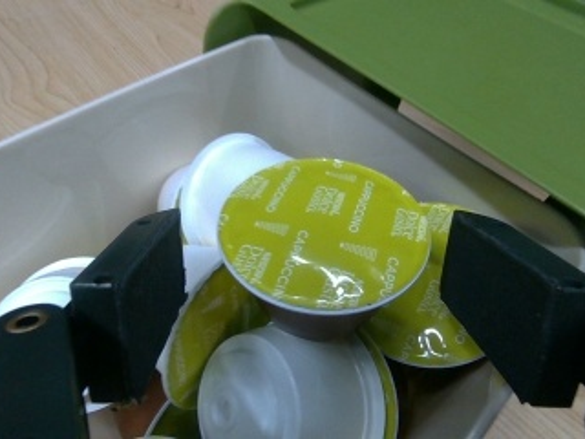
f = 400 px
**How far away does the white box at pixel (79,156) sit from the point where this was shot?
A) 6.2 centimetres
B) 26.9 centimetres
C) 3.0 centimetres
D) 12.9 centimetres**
D

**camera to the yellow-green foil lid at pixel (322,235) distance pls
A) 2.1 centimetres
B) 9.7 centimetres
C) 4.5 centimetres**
B

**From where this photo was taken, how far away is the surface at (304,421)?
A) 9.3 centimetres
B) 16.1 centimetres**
A

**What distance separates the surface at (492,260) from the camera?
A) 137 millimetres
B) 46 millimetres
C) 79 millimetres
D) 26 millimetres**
C

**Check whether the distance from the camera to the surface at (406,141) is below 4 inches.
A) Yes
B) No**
B

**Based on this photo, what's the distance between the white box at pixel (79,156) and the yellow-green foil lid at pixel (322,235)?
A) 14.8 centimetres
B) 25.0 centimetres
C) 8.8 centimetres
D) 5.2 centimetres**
C

